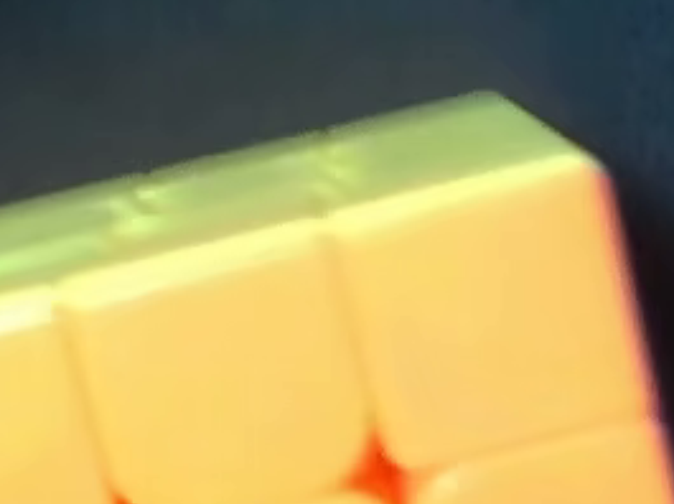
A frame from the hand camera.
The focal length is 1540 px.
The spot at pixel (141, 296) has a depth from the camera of 0.107 m.
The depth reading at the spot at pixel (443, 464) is 0.109 m.
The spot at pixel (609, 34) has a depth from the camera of 0.165 m.
